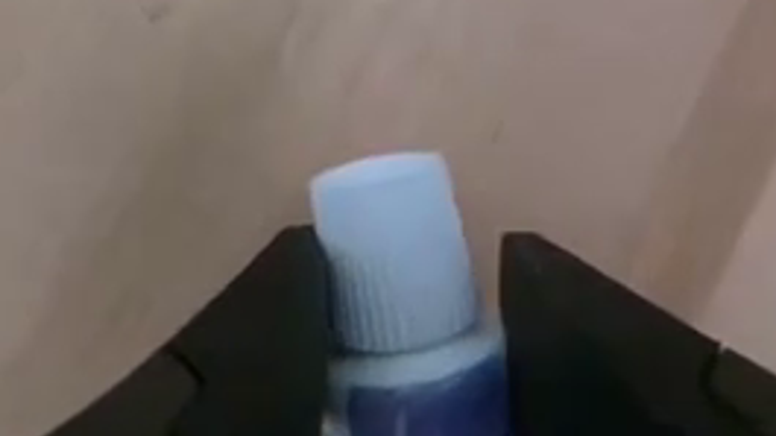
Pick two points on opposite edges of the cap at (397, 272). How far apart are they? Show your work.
True span ≈ 2.1 cm
Opposite edges: (378, 156), (411, 349)
Apparent span = √((411 − 378)² + (349 − 156)²) = 196 px
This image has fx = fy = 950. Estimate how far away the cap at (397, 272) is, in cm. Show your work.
Depth = focal length × true span / apparent span = 950 × 2.1 / 196 = 10.2 cm
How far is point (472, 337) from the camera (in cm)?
10.2
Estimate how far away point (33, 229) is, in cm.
11.3
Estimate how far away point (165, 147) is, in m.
0.116
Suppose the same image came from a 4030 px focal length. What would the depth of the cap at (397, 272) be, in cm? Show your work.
Depth = focal length × true span / apparent span = 4030 × 2.1 / 196 = 43.2 cm
